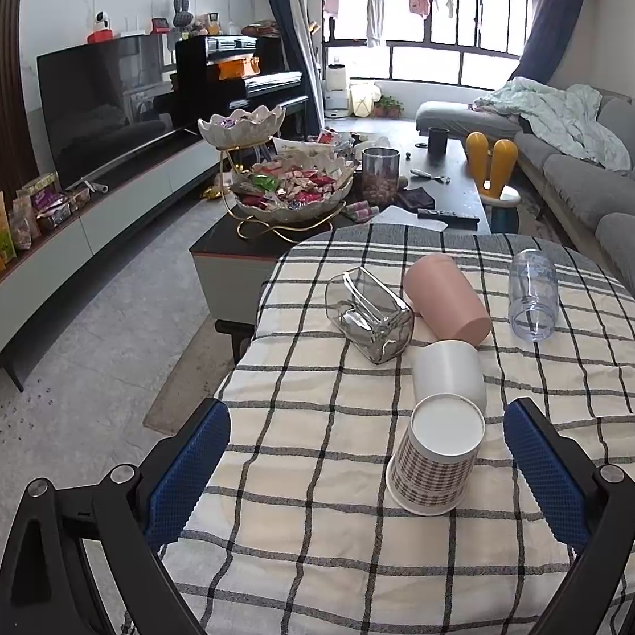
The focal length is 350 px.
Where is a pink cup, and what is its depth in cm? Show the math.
Position in the image: (442, 294)
Edge pixels: (417, 261), (478, 344)
Apparent span = √((478 - 417)² + (344 - 261)²) = 103 px
True span ≈ 12.0 cm
Depth = focal length × true span / apparent span = 350 × 12.0 / 103 = 40.8 cm
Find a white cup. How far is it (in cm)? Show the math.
Position in the image: (445, 365)
Edge pixels: (413, 377), (483, 377)
Apparent span = 483 - 413 = 70 px
True span ≈ 6.5 cm
Depth = focal length × true span / apparent span = 350 × 6.5 / 70 = 32.5 cm
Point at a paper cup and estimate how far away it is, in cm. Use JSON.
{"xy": [429, 471], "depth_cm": 21.9}
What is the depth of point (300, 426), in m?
0.32
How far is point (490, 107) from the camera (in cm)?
238.4
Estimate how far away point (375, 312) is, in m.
0.35
